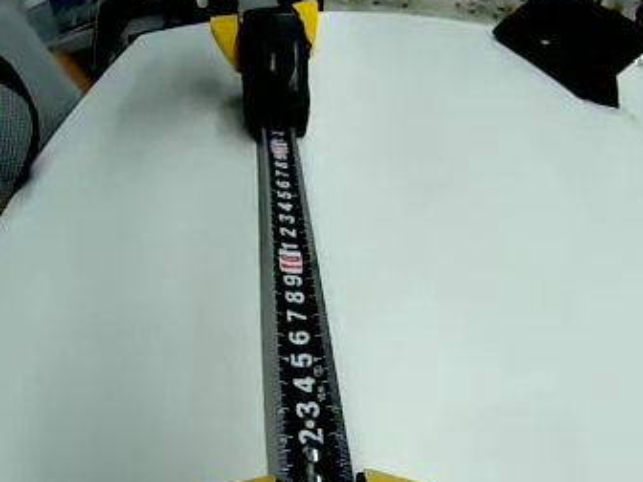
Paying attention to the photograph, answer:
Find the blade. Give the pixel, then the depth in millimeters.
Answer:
(295, 326), 157 millimeters

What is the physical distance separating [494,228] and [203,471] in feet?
0.631

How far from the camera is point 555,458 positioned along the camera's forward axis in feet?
0.418

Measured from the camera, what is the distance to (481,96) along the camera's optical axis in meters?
0.344

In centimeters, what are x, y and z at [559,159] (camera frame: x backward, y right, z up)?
(-27.9, 18.8, 6.8)

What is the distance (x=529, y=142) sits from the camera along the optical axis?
11.45 inches

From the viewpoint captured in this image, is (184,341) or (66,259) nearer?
(184,341)

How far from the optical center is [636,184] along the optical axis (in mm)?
269

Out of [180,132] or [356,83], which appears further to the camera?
[356,83]

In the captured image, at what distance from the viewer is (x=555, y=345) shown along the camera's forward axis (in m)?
0.165

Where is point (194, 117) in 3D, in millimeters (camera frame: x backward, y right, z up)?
(-297, -99, 98)

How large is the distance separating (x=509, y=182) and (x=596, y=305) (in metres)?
0.102

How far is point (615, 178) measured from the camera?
27.1 cm

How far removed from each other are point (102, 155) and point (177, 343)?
178 mm

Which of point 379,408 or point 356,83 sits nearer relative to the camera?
point 379,408

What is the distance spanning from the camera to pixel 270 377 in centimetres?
15.3

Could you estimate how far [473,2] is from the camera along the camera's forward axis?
3.597 meters

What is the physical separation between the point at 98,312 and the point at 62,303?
0.025m
